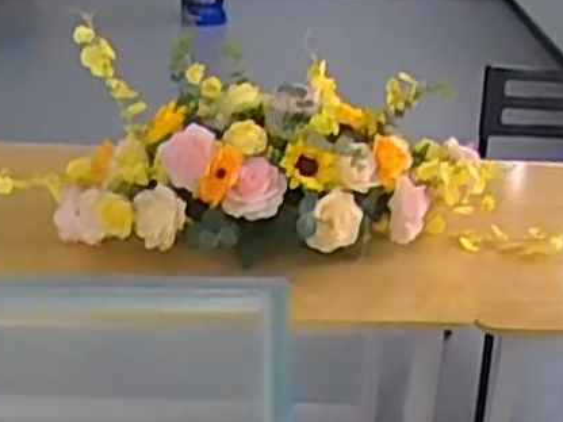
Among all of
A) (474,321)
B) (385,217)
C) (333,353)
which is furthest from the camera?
(333,353)

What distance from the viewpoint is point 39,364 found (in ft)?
6.485

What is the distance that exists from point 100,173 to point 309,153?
0.352 m

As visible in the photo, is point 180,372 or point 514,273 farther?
point 180,372

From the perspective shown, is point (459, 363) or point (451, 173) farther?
point (459, 363)

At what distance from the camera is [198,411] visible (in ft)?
6.762

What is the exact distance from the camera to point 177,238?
133.8 centimetres

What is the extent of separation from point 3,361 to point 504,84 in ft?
4.234

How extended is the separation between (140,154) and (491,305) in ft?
1.808

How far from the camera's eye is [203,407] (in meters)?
2.052

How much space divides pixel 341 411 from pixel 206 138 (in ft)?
2.927

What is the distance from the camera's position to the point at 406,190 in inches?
54.21

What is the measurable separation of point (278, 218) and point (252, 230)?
0.042 meters

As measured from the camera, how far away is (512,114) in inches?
91.34

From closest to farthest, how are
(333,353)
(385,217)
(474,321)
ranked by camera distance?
(474,321) < (385,217) < (333,353)

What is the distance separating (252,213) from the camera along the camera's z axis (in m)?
1.326

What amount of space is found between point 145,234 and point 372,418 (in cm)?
89.8

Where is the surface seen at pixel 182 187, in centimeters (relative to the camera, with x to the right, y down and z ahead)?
(-13.9, -3.3, 133.4)

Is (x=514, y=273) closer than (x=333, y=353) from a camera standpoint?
Yes

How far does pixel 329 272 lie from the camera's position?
135.5cm

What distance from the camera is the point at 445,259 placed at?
1.407 meters

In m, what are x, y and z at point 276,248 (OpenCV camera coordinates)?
(-0.007, 0.053, 1.347)

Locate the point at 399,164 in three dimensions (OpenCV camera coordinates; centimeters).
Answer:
(17.4, -6.9, 137.8)
